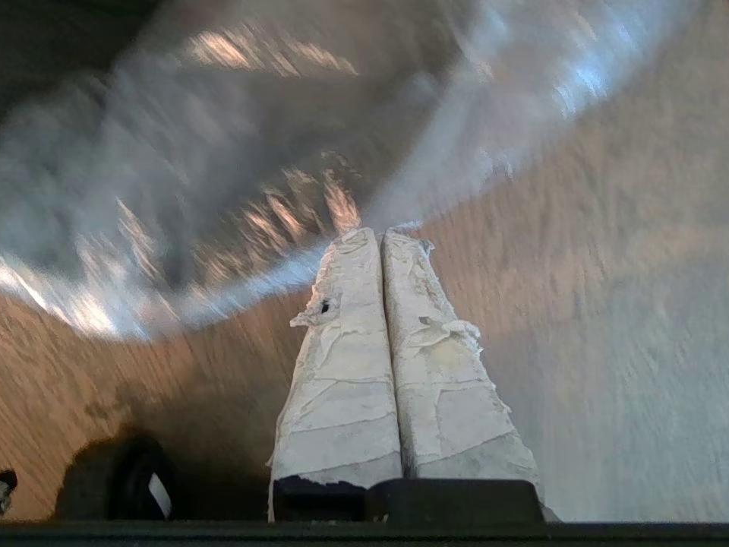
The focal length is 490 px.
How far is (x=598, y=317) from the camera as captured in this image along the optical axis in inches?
19.82

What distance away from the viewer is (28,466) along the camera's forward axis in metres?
0.557

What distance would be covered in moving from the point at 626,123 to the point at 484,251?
0.161m

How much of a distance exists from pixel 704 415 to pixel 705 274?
6.72 inches

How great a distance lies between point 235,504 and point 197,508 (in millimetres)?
48

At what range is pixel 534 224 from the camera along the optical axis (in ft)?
1.522

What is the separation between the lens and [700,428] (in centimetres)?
55.6

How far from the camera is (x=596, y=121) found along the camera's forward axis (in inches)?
16.93

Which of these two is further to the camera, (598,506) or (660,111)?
(598,506)

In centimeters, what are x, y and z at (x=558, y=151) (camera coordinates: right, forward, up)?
(17.0, 43.9, 10.7)

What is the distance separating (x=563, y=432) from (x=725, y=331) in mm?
192

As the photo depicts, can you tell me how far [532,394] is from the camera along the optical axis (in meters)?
0.536

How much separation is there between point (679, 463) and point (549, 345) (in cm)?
22.9

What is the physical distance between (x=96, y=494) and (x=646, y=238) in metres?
0.584

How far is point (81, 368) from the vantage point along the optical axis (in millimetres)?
508

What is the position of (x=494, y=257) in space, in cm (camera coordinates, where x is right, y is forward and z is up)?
(12.3, 47.5, 1.5)

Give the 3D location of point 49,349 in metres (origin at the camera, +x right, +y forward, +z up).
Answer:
(-0.334, 0.497, -0.081)

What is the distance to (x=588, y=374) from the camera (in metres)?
0.528

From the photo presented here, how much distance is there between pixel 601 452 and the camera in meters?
0.567
